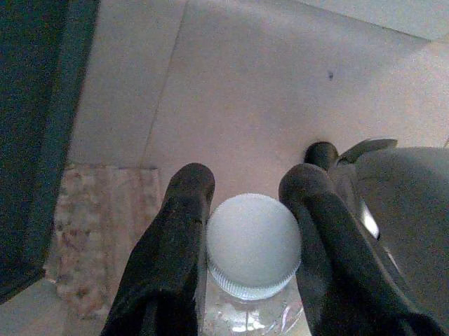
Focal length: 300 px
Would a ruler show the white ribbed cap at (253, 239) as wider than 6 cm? no
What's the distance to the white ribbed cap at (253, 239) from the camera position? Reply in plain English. The white ribbed cap at (253, 239) appears at a camera distance of 3.1 in.
